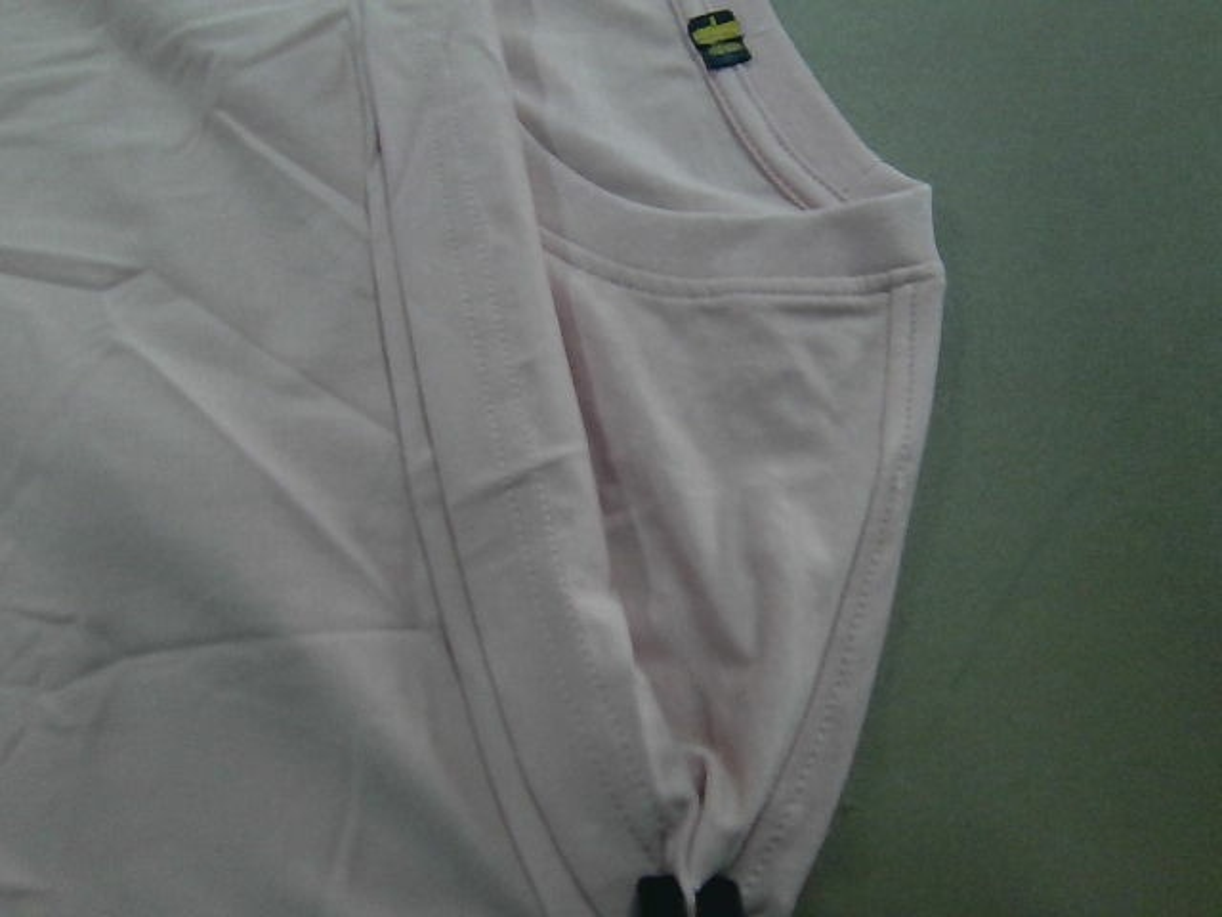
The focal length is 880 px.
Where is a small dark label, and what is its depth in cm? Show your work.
Pixel: (716, 37)
Edges: (695, 47), (740, 32)
Size in pixels = √((740 − 695)² + (47 − 32)²) = 47 px
True size ≈ 1.2 cm
Depth = focal length × true size / size in pixels = 880 × 1.2 / 47 = 22.5 cm
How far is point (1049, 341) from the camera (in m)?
0.191
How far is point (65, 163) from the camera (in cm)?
21.2
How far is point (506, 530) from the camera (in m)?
0.174
